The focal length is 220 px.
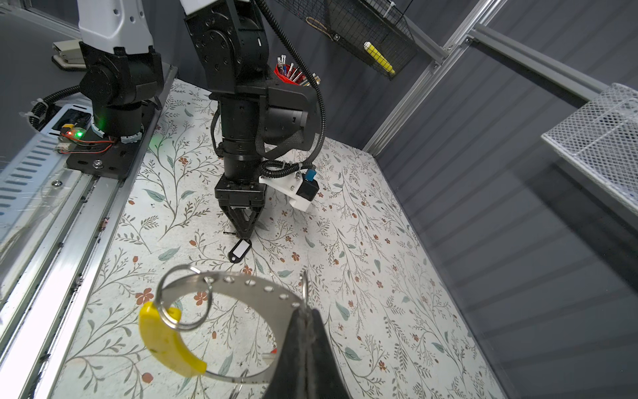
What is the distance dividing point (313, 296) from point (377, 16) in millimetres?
665

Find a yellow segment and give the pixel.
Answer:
(165, 341)

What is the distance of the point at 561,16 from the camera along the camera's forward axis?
517mm

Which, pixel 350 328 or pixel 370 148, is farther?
pixel 370 148

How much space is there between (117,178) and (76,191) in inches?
1.93

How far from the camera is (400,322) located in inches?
17.42

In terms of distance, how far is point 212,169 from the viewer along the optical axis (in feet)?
1.48

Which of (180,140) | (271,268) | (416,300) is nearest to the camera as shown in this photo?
(271,268)

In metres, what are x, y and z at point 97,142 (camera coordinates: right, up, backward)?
(-0.328, 0.076, -0.350)

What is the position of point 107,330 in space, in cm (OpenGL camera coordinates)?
(-21.3, -13.6, -23.8)

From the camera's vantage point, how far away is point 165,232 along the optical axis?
33.0 cm

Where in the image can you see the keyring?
(241, 283)

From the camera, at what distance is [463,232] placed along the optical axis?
24.12 inches

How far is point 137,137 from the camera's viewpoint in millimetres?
391

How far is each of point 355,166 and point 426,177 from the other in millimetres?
233

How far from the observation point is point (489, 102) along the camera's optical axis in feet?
2.01

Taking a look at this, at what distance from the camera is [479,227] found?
1.909 feet

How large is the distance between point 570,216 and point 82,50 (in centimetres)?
87.3

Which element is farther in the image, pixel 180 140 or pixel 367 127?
pixel 367 127
